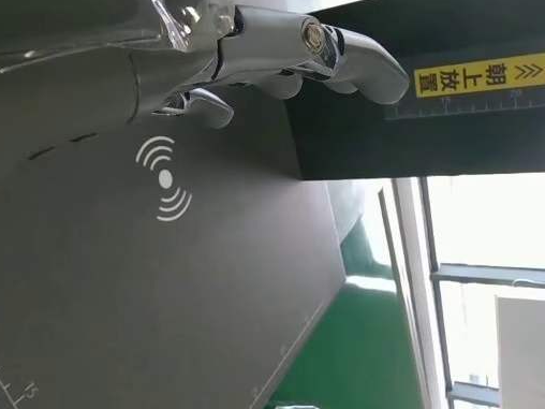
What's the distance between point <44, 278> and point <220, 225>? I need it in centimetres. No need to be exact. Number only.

14

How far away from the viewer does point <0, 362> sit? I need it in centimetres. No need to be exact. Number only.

19

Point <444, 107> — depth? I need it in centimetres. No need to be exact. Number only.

34

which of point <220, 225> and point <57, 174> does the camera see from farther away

point <220, 225>

